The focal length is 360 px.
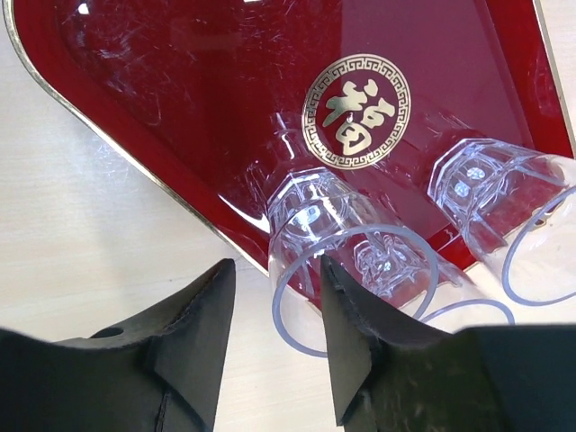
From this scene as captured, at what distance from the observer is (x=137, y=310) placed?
20.5 cm

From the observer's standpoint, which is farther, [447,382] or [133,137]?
[133,137]

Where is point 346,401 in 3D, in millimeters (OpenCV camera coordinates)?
(12, 40, 78)

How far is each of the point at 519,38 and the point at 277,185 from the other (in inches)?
5.06

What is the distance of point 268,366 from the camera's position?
0.835 ft

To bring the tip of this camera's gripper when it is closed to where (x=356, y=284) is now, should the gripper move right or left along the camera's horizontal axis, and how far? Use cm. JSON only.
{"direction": "right", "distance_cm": 2.5}

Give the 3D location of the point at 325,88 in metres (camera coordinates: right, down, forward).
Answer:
(0.016, -0.058, 0.159)

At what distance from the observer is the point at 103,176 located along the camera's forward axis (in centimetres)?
16.2

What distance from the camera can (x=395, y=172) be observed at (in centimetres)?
18.9

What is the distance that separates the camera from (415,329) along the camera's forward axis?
0.240 feet

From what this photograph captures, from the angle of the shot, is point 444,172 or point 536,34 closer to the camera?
point 536,34

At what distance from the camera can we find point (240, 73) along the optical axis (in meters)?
0.149

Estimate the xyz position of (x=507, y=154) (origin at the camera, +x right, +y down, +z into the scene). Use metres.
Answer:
(0.104, -0.031, 0.169)

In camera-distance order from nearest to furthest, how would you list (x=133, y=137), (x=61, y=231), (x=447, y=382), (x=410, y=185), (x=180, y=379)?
(x=447, y=382)
(x=180, y=379)
(x=133, y=137)
(x=61, y=231)
(x=410, y=185)

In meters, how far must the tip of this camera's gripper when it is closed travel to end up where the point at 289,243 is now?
0.012

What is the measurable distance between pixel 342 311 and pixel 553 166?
0.128 meters

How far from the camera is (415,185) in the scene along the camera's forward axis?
196 millimetres

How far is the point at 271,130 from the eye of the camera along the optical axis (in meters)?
0.164

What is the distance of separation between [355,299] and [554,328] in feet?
0.206

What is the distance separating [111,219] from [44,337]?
90 millimetres

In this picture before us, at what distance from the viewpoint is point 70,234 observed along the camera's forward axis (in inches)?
6.80

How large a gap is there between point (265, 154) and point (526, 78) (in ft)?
0.429

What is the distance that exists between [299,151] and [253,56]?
0.048 metres

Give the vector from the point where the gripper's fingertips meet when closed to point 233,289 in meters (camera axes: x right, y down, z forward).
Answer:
(-0.016, 0.008, -0.013)

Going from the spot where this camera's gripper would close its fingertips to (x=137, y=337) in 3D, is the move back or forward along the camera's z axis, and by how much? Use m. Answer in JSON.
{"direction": "back", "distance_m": 0.080}

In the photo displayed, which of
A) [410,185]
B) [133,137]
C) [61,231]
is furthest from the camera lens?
[410,185]

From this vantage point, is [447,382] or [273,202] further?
[273,202]
